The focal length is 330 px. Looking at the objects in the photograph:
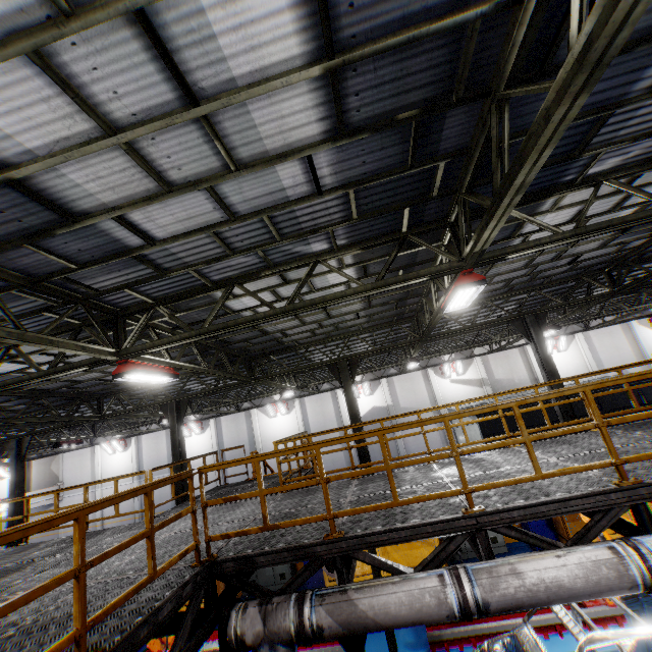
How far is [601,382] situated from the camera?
15.2 feet

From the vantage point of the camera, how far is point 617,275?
40.9 ft

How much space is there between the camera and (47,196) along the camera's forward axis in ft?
13.3

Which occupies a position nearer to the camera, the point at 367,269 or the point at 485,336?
the point at 367,269

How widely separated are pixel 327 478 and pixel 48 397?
14751 millimetres

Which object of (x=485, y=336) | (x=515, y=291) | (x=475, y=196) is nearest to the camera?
(x=475, y=196)

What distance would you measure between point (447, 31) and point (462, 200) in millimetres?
2949

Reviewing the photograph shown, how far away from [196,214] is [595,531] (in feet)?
23.0

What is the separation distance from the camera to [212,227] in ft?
17.2

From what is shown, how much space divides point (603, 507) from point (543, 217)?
613 centimetres

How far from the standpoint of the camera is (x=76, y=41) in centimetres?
267

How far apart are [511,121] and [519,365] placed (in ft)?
87.2

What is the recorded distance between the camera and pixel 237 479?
28.4 m

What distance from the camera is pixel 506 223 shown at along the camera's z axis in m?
7.36

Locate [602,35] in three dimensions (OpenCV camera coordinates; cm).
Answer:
(198, -208, 233)

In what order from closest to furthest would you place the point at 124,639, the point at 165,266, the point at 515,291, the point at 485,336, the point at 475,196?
the point at 124,639 → the point at 475,196 → the point at 165,266 → the point at 515,291 → the point at 485,336

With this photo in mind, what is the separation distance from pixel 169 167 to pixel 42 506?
1638 inches

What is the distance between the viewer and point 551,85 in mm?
2920

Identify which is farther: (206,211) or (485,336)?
(485,336)

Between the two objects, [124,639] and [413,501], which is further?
[413,501]

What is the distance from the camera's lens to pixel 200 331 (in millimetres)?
6957

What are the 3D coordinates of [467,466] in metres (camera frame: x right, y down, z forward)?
(3.11, 3.09, 7.18)

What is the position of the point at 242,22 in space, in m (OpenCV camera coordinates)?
(-0.71, -2.59, 2.79)
